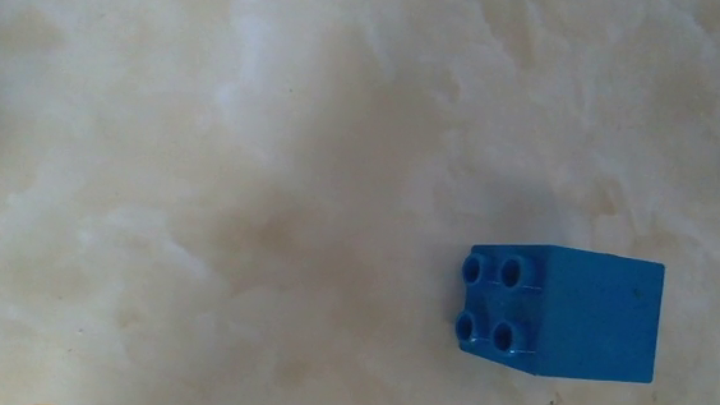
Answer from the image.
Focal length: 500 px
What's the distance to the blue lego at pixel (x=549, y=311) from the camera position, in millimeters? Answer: ~120 mm
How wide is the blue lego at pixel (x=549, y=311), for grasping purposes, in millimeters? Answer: ~31 mm
